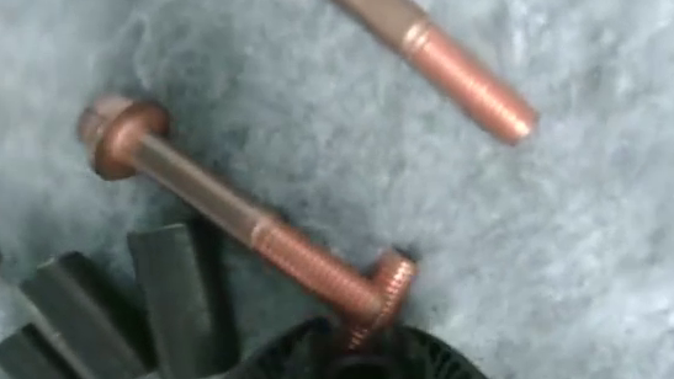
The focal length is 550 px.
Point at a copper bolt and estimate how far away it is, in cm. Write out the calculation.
Pixel: (121, 131)
Endpoints: (83, 113), (357, 272)
Size in the image = sqrt((357 - 83)^2 + (272 - 113)^2) = 317 px
True size: about 6.3 cm
Distance from the camera = focal length * true size / size in the image = 550 * 6.3 / 317 = 10.9 cm
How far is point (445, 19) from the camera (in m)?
0.107
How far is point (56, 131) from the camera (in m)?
0.124
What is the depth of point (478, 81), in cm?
10.3
